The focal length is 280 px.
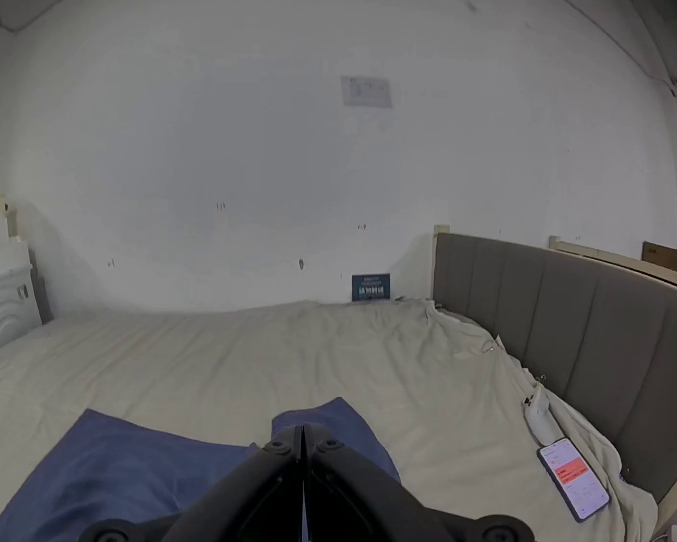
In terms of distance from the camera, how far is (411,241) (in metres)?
1.238

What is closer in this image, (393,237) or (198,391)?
(198,391)

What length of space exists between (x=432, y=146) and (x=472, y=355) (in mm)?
959

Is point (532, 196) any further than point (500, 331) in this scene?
Yes

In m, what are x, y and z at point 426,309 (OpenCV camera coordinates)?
(0.328, 0.135, 0.990)

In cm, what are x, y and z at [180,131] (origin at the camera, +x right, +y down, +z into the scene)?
(-68.7, -66.1, 102.6)

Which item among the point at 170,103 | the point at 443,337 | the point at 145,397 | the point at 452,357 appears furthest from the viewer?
the point at 170,103

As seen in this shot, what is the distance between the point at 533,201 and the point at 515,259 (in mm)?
979

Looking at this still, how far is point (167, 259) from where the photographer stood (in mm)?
1115

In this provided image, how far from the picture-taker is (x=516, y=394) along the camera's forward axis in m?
0.472

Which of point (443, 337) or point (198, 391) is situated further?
point (443, 337)

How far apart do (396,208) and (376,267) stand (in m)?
0.281

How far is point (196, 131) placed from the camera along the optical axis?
103.7 centimetres

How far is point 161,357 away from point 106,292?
0.824m

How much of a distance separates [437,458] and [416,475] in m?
0.050

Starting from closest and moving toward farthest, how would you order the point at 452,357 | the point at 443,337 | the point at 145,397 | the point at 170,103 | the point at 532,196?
1. the point at 145,397
2. the point at 452,357
3. the point at 443,337
4. the point at 170,103
5. the point at 532,196

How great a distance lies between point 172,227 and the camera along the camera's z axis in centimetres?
109.5

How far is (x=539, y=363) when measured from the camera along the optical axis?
501mm

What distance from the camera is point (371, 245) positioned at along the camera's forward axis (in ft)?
4.007

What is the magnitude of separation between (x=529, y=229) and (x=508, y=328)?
98.0 centimetres

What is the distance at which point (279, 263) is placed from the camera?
1.184 meters

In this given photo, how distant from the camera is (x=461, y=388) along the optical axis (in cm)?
52.0

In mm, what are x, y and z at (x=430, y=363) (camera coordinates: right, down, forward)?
(231, 220, 628)
